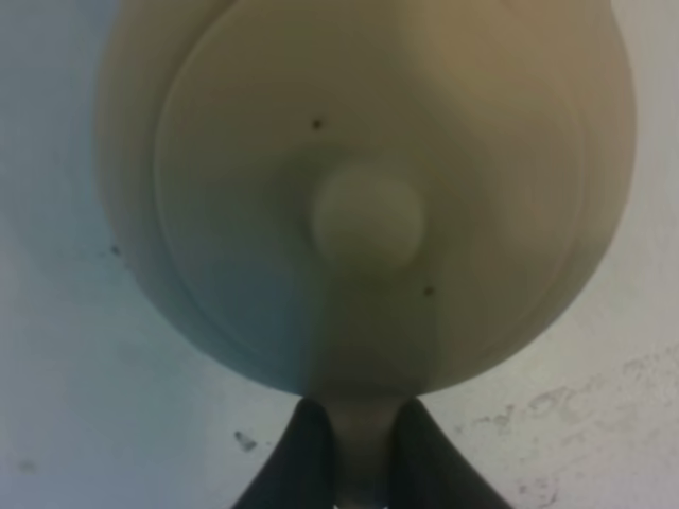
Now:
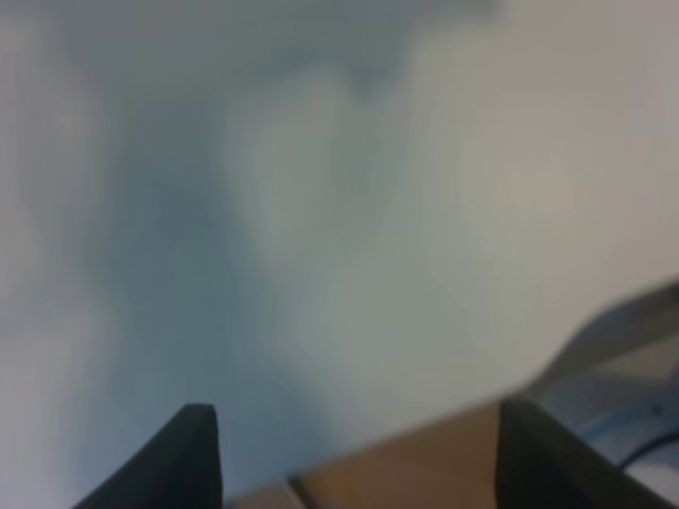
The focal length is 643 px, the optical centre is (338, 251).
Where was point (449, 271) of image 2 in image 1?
out of view
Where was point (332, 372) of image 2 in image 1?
out of view
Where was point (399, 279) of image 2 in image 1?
out of view
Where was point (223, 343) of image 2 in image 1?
out of view
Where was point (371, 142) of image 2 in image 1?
out of view
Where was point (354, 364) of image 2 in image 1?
out of view
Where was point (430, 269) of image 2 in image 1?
out of view
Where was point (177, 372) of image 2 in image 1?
out of view
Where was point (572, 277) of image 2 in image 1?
out of view
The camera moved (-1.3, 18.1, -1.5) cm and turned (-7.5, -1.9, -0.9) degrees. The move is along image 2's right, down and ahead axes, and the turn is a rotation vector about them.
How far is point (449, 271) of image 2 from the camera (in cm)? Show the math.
In image 1: out of view, so can't triangulate
Estimated depth ≈ 29.9 cm
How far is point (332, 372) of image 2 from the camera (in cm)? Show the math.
In image 1: out of view, so can't triangulate
Estimated depth ≈ 33.1 cm
